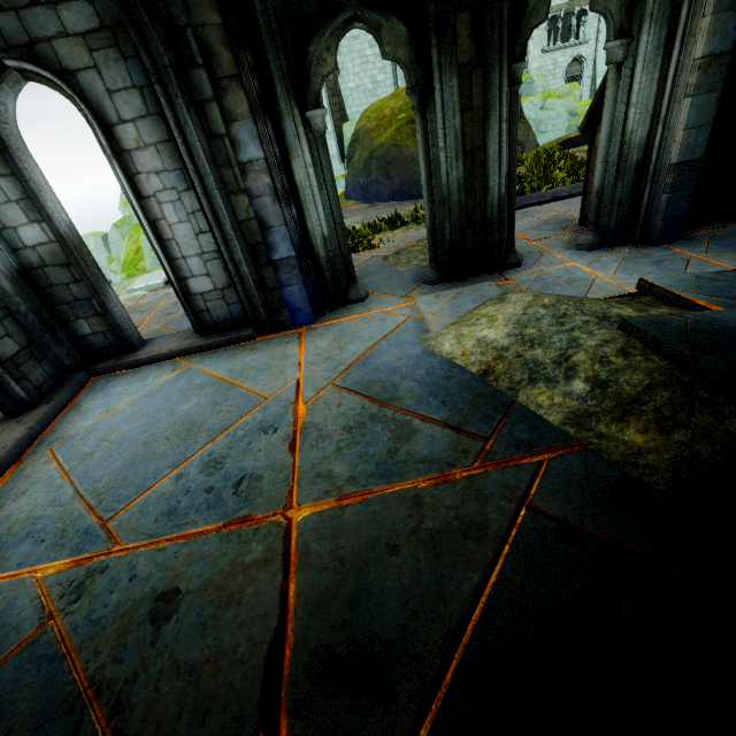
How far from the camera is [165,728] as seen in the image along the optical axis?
1.61 meters

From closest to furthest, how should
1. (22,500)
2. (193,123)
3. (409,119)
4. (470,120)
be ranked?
1. (22,500)
2. (193,123)
3. (470,120)
4. (409,119)

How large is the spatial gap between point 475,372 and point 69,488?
3.56 m

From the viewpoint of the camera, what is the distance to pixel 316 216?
4.38 metres

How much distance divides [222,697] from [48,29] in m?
5.05

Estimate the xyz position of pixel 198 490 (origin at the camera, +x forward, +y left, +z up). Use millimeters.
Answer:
(2738, 1262, -911)

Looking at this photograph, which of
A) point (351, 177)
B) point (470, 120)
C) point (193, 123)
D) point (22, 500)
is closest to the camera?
point (22, 500)

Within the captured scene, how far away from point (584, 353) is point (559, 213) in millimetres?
5001

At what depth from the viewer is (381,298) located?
502 cm

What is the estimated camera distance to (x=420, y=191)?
1224 centimetres

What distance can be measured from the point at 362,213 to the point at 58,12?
969 centimetres

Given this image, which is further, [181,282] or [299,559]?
[181,282]

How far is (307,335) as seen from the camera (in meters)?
4.52

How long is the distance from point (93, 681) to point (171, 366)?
3.31 meters

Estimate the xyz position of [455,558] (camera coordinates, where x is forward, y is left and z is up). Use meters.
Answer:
(1.97, -0.47, -1.02)

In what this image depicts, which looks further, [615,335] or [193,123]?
[193,123]

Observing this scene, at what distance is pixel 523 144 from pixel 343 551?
29.6 meters

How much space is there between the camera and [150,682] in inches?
69.6

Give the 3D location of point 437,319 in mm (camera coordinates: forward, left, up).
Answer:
(4219, -798, 560)

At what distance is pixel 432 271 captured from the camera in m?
5.01

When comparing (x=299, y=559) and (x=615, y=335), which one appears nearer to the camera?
(x=299, y=559)

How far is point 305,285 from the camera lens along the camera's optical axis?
15.0 ft

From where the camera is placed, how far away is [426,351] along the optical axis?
371 centimetres
